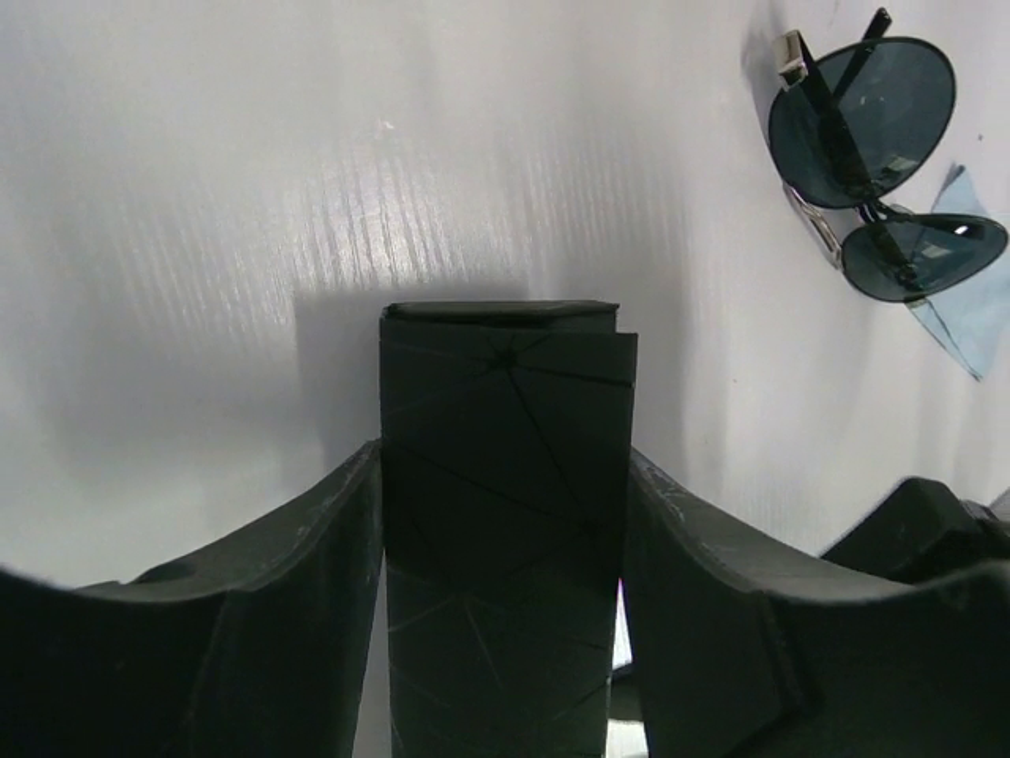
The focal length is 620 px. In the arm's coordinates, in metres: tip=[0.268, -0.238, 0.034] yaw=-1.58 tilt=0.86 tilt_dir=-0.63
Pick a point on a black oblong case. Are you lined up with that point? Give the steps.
Black oblong case: at (505, 397)
Spot straight below the gripper: (502, 457)
Gap right in the picture ≈ -0.006 m
Gap up in the picture ≈ 0.018 m
Picture right, in the arm's axes = (cos(yaw), sin(yaw)) = (cos(-1.58), sin(-1.58)) = (-0.009, -1.000)
Picture up, in the arm's axes = (-sin(yaw), cos(yaw)) = (1.000, -0.009)
Move = gap right * picture right + gap up * picture up = -0.006 * (-0.009, -1.000) + 0.018 * (1.000, -0.009) = (0.018, 0.006) m
New position = tip + move = (0.268, -0.238) + (0.018, 0.006) = (0.286, -0.232) m
Distance to move = sqrt(0.018^2 + 0.006^2) = 0.019 m
Lined up (within 0.02 m)? 0.019 < 0.02, so yes
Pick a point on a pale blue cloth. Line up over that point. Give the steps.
Pale blue cloth: at (966, 315)
Spot straight below the gripper: (502, 457)
Gap right in the picture ≈ 0.324 m
Gap up in the picture ≈ 0.011 m
Picture right, in the arm's axes = (cos(yaw), sin(yaw)) = (cos(-1.58), sin(-1.58)) = (-0.009, -1.000)
Picture up, in the arm's axes = (-sin(yaw), cos(yaw)) = (1.000, -0.009)
Move = gap right * picture right + gap up * picture up = 0.324 * (-0.009, -1.000) + 0.011 * (1.000, -0.009) = (0.008, -0.324) m
New position = tip + move = (0.268, -0.238) + (0.008, -0.324) = (0.276, -0.562) m
Distance to move = sqrt(0.008^2 + (-0.324)^2) = 0.324 m
Lined up before the move (within 0.02 m)? 0.324 >= 0.02, so no
